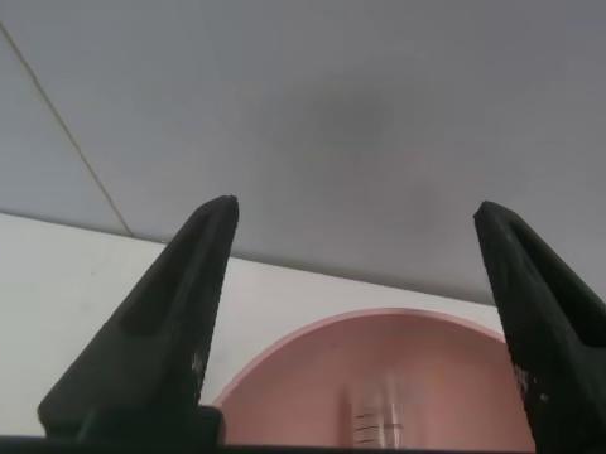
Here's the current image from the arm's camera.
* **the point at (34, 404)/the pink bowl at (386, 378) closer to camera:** The pink bowl at (386, 378)
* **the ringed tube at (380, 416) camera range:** 17.0 centimeters
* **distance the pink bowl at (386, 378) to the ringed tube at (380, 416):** 1.6 centimeters
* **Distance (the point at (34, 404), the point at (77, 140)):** 14.8 centimeters
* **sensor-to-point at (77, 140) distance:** 24.2 centimeters
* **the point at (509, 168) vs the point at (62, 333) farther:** The point at (62, 333)
